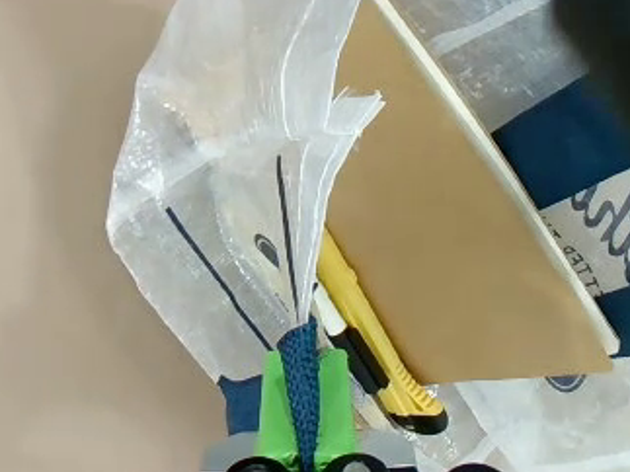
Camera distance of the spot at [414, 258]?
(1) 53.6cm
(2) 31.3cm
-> 2
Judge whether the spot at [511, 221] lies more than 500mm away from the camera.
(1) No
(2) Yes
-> 1
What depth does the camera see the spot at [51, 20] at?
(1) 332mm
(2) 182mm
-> 1
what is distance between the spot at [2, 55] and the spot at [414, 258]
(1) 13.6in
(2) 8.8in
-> 2
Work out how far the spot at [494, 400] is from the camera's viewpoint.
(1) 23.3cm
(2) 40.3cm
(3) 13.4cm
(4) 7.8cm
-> 2
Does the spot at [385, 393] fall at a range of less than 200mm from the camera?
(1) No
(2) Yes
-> 1
